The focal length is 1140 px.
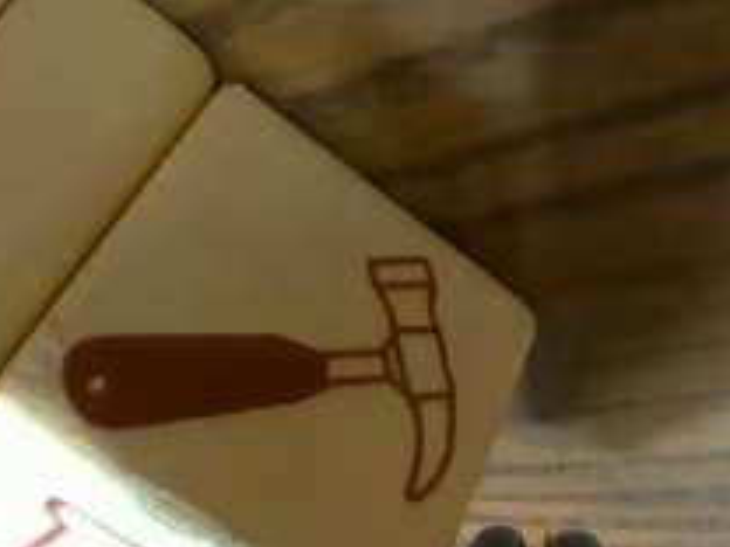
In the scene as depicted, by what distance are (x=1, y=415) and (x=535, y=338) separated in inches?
1.64

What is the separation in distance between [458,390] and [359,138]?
0.065 feet

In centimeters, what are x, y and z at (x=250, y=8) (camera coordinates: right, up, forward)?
(-0.8, 1.8, 7.9)

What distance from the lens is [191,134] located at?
0.265ft

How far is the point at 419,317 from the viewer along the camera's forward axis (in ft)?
0.277

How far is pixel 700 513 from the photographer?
0.340 feet

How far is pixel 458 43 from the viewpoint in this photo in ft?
0.242

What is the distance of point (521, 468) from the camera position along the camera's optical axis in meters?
0.110

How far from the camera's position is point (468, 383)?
0.278ft

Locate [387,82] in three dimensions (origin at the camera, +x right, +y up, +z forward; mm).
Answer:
(2, 13, 79)

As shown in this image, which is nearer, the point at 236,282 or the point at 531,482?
the point at 236,282

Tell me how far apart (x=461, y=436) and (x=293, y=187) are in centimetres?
2.2

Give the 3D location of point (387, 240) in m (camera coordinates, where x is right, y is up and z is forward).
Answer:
(0.002, 0.003, 0.085)

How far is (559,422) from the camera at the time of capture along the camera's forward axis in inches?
4.00

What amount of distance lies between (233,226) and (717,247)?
0.034 meters

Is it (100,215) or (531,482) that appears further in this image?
(531,482)

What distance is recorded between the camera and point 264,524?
0.249 ft

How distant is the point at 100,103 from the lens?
7.8cm

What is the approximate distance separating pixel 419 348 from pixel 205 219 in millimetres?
18

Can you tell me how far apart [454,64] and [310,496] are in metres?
0.030
